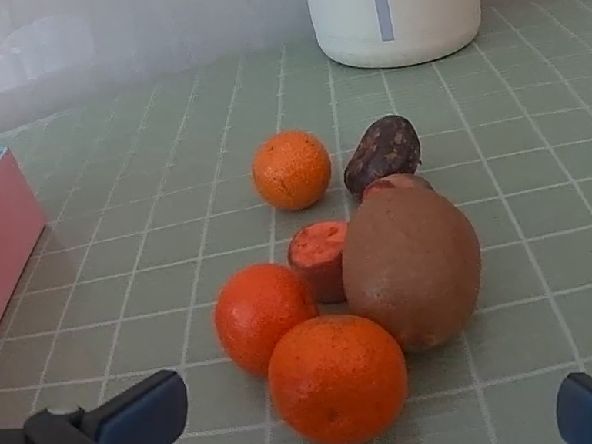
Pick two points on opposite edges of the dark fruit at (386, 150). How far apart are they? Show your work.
Actual size ≈ 4.0 cm
Endpoints: (344, 173), (417, 135)
Size in pixels = √((417 - 344)² + (173 - 135)²) = 82 px
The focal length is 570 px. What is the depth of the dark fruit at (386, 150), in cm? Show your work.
Distance = focal length × actual size / size in pixels = 570 × 4.0 / 82 = 27.8 cm
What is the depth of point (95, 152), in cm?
38.8
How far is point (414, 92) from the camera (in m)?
0.37
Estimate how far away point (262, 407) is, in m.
0.20
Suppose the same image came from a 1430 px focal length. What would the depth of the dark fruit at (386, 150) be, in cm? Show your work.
Distance = focal length × actual size / size in pixels = 1430 × 4.0 / 82 = 69.8 cm
